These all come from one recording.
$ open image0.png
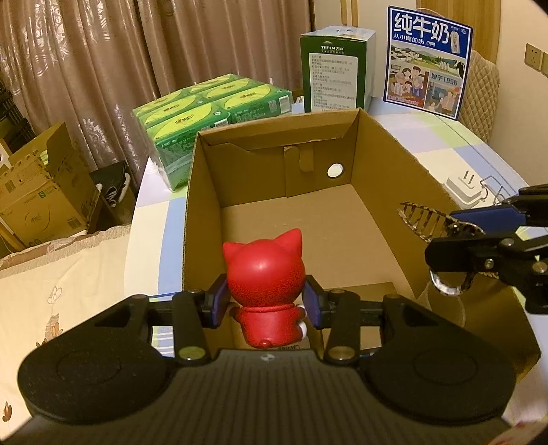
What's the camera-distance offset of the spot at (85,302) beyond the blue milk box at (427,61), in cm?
about 10.4 cm
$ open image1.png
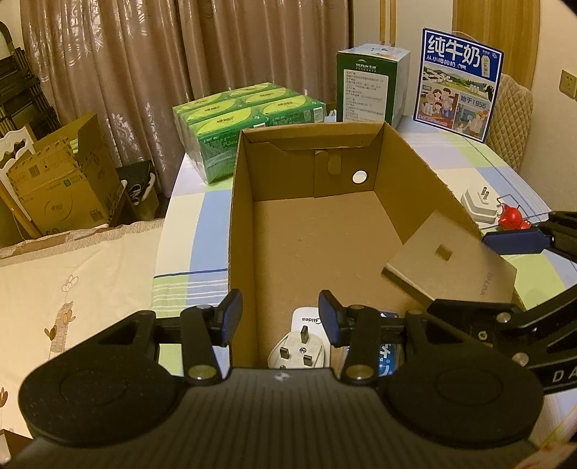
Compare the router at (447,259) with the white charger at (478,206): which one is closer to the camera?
the router
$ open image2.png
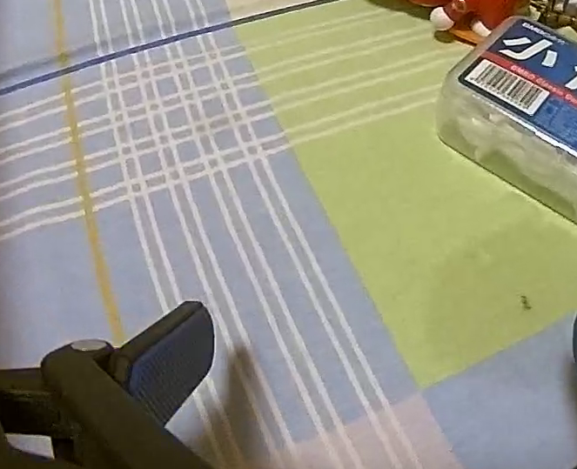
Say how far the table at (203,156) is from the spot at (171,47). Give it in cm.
about 6.2 cm
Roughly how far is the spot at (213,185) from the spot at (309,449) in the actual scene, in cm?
about 9.6 cm
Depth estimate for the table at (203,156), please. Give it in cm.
about 23.1 cm
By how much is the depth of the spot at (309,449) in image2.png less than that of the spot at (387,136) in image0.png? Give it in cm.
7.8 cm
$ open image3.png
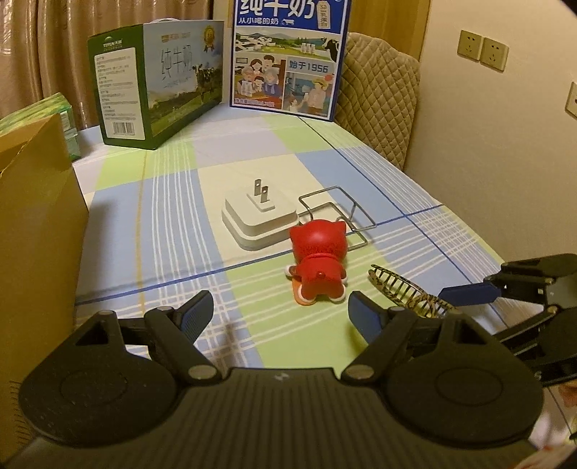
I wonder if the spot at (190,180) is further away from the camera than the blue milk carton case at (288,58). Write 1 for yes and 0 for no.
0
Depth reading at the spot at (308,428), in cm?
about 4.1 cm
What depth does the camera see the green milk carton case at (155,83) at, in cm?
about 32.4 cm
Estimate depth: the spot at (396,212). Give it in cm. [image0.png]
about 26.8 cm
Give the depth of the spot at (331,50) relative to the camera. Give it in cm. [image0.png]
about 38.3 cm
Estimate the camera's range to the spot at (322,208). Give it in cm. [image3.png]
about 30.3 cm
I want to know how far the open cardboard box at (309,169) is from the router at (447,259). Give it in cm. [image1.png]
about 27.7 cm
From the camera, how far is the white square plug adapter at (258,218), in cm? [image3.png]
about 23.7 cm
